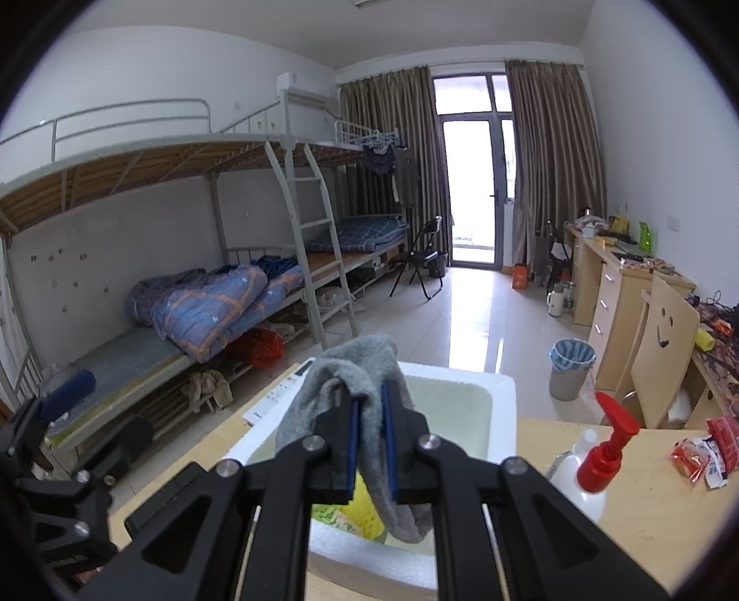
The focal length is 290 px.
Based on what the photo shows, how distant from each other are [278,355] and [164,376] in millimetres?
766

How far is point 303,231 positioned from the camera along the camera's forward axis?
3.148 m

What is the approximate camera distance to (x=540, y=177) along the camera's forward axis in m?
2.450

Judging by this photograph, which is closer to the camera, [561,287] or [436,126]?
[561,287]

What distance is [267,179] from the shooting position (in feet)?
8.432

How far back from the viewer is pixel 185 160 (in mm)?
1258

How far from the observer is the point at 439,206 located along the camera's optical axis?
322.1 centimetres

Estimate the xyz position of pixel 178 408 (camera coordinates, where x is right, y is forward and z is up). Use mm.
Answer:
(-1089, 1283, -532)

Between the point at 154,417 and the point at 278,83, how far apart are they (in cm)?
331.1

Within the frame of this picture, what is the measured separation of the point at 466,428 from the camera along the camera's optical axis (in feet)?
0.705

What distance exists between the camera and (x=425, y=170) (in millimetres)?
3087

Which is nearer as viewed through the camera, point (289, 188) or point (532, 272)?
point (289, 188)

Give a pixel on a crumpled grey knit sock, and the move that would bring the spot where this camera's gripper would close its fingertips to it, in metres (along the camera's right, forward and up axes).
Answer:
(364,402), offset (-0.003, -0.028, 0.004)

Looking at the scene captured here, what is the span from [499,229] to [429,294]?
4.402ft

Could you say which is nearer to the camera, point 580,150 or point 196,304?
point 196,304

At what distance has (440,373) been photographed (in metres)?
0.225

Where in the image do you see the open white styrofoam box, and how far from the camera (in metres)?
[503,416], 0.173 metres

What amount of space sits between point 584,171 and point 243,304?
3.463 m

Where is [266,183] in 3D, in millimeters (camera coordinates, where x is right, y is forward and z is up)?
(-1071, 2575, 1362)
